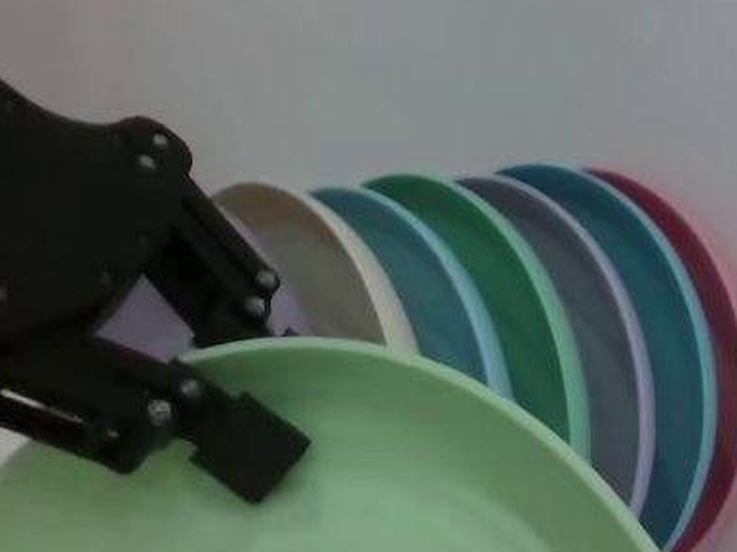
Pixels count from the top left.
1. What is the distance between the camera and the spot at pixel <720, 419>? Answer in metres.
~0.468 metres.
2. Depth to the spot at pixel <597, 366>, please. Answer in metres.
~0.440 metres.
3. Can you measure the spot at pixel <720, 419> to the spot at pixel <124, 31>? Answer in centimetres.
~63.4 centimetres.
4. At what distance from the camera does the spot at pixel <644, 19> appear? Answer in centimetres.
~51.3 centimetres.
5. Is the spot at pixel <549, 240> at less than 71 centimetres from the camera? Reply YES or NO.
YES.
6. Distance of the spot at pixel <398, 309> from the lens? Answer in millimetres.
~380 millimetres.
